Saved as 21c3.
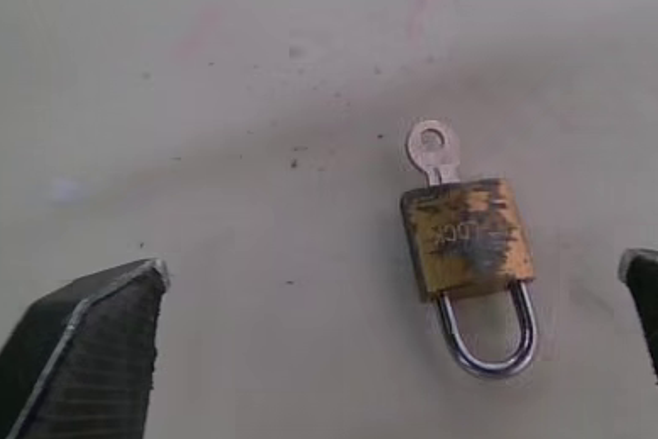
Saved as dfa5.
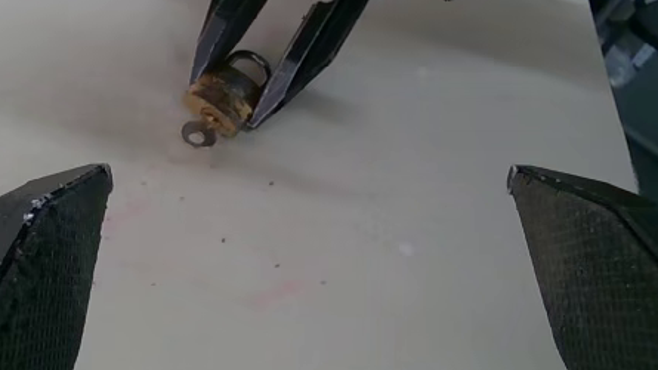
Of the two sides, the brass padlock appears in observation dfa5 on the left.
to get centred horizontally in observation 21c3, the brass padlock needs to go left.
